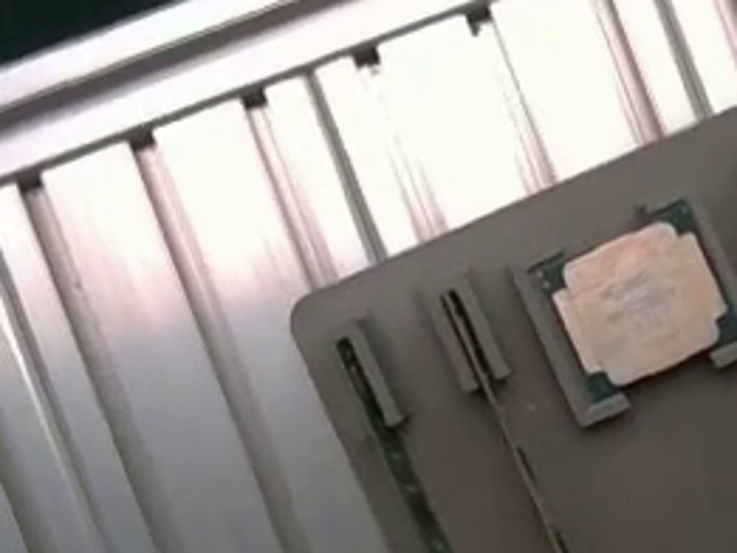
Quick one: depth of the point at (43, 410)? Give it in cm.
Somewhere near 38.4 cm.

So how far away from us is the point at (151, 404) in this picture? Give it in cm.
About 38.0 cm from the camera.

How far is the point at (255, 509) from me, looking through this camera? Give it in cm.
Approximately 37.3 cm.

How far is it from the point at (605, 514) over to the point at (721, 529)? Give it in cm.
3.8 cm

